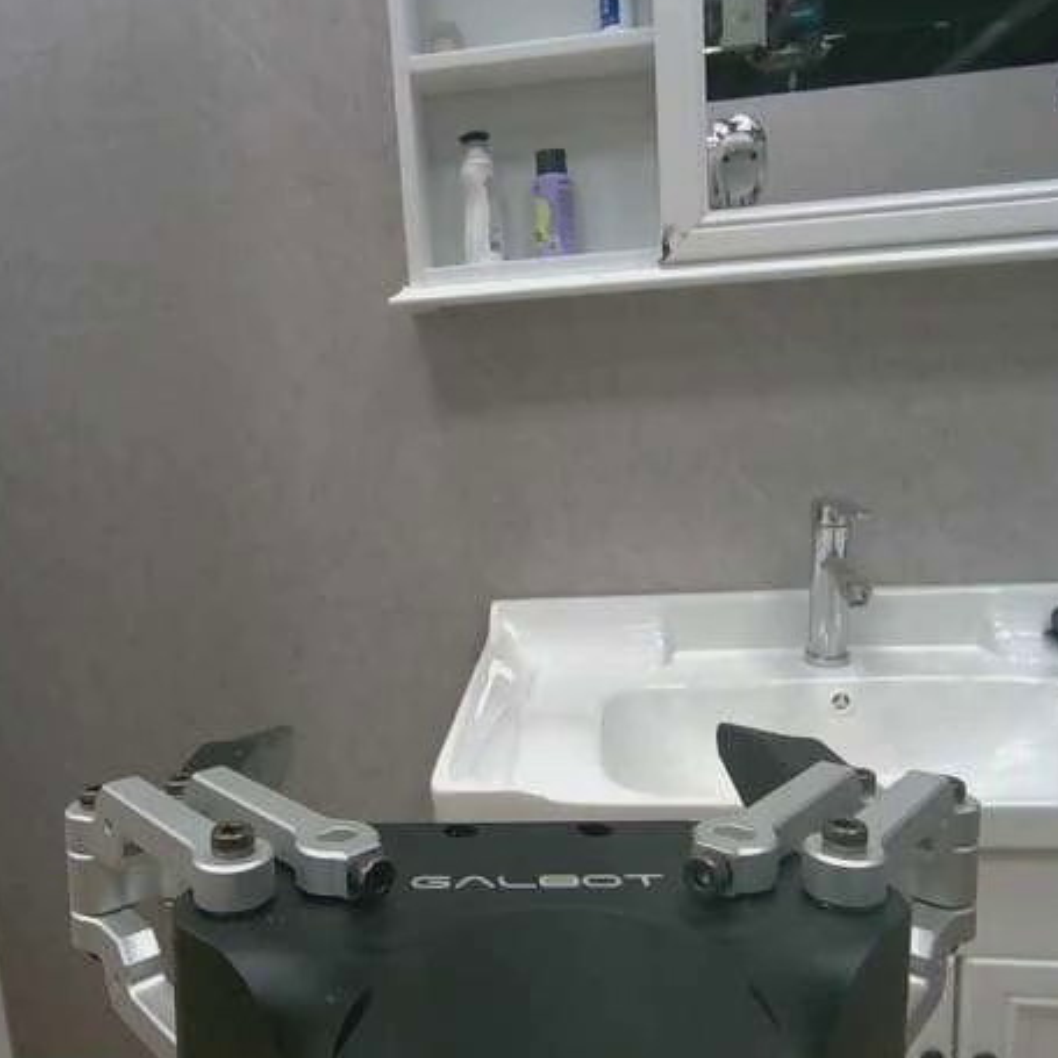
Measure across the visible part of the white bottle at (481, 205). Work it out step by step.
Actual span ≈ 13.8 cm
Endpoints: (479, 131), (484, 261)
Span in the image = √((484 − 479)² + (261 − 131)²) = 130 px
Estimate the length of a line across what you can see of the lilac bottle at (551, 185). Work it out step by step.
Actual span ≈ 11.0 cm
Endpoints: (548, 149), (557, 253)
Span in the image = √((557 − 548)² + (253 − 149)²) = 104 px
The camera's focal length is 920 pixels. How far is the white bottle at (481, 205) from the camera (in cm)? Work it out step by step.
Depth = focal length × actual span / span in the image = 920 × 13.8 / 130 = 97.7 cm
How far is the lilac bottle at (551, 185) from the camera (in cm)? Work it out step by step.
Depth = focal length × actual span / span in the image = 920 × 11.0 / 104 = 97.3 cm
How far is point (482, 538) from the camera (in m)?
1.102
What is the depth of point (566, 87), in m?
1.005
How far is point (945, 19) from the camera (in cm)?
87.4
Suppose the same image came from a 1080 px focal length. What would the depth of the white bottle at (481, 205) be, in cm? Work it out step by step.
Depth = focal length × actual span / span in the image = 1080 × 13.8 / 130 = 114.6 cm
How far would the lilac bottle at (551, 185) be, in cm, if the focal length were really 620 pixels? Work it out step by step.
Depth = focal length × actual span / span in the image = 620 × 11.0 / 104 = 65.6 cm
